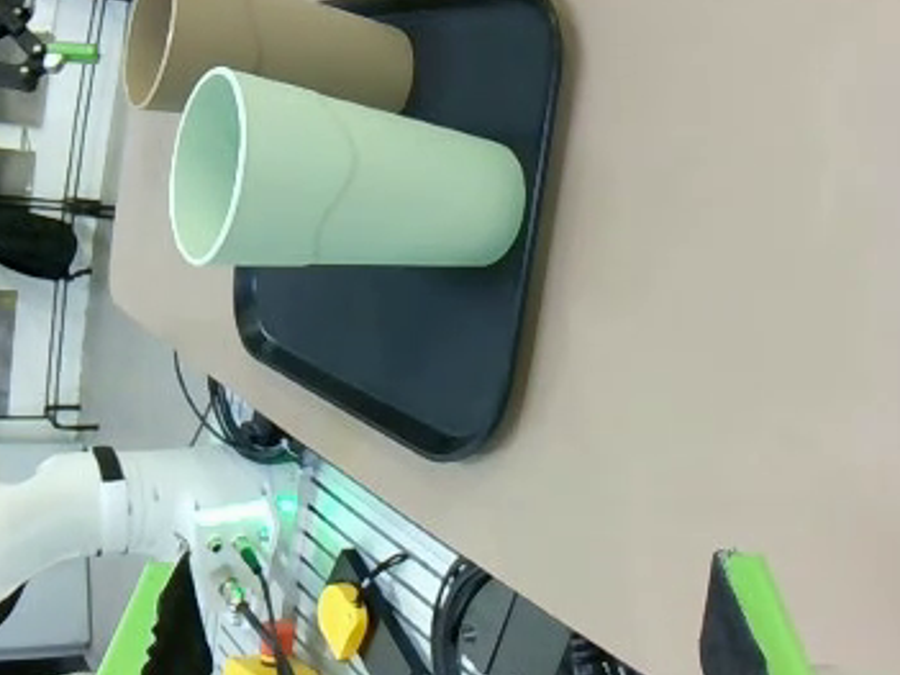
Is the mint cup located at (291, 175) small enough across to fit a 20 cm opening? Return JSON.
=> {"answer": true}
Is the tan cup located at (196, 19) or is the mint cup located at (291, 175) the farther one from the camera? Return JSON.
=> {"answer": "tan cup"}
The mint cup located at (291, 175) — real length? Report lengths in cm. No need to be exact. Return JSON.
=> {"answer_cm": 17}
